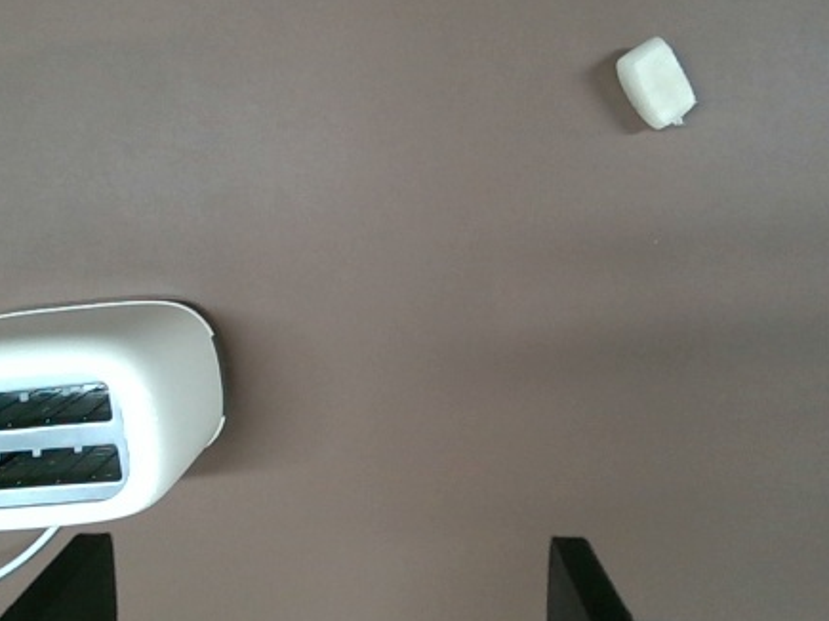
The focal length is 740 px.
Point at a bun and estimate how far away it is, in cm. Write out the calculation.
Pixel: (658, 80)
Edge pixels: (634, 46), (679, 124)
Apparent span = √((679 - 634)² + (124 - 46)²) = 90 px
Real span ≈ 6.7 cm
Distance = focal length × real span / apparent span = 740 × 6.7 / 90 = 55.1 cm
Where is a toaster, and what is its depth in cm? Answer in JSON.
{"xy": [29, 439], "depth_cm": 50.3}
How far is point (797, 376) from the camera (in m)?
0.61
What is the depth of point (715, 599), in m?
0.64
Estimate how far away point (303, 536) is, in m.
0.65
